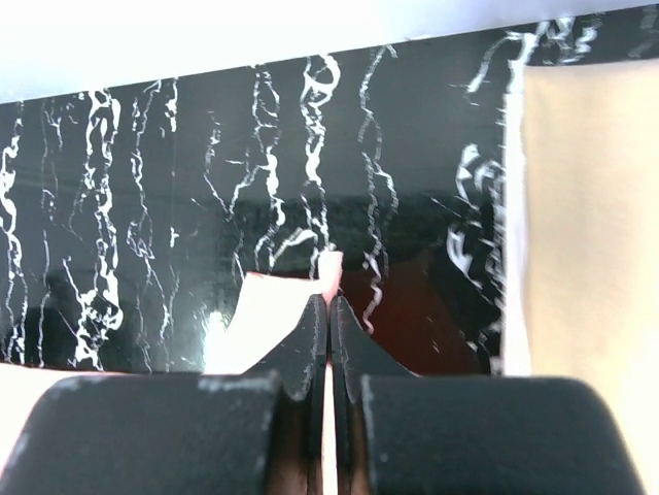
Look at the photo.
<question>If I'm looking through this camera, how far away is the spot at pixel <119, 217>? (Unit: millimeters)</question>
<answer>353</answer>
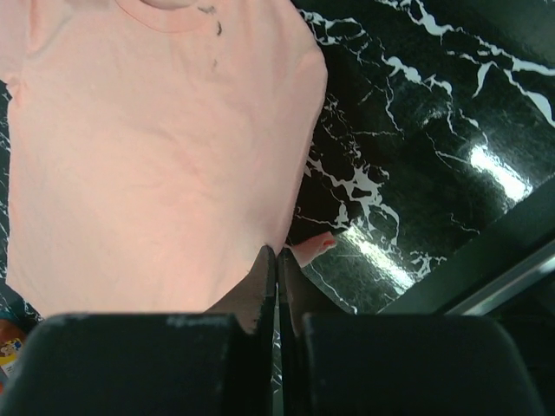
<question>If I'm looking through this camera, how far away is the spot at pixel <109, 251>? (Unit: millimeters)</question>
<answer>485</answer>
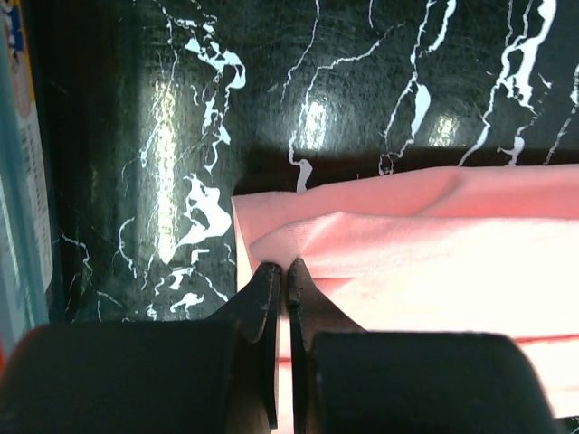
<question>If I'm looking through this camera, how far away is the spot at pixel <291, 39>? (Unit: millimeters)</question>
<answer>166</answer>
